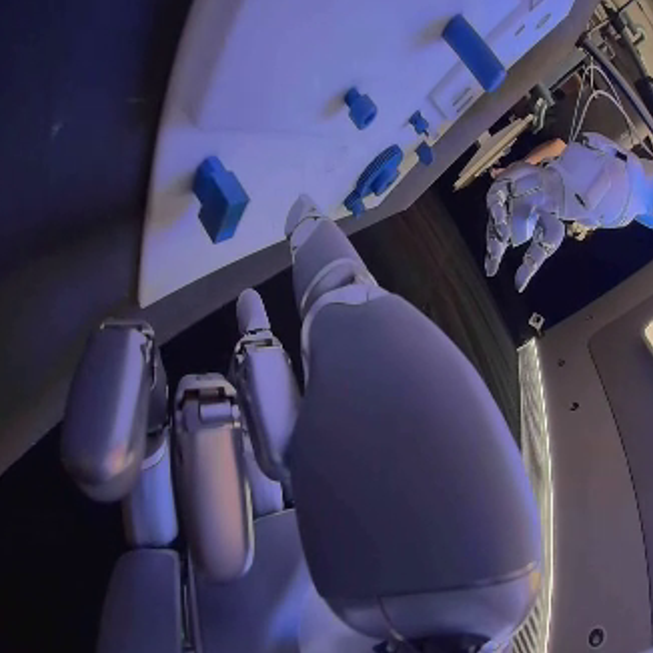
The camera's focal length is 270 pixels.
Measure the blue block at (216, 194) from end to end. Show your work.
Physical span ≈ 2.9 cm
Opposite edges: (199, 164), (236, 229)
Span in pixels = √((236 − 199)² + (229 − 164)²) = 75 px
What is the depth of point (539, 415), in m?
1.792
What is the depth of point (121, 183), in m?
0.077
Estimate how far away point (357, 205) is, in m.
0.287
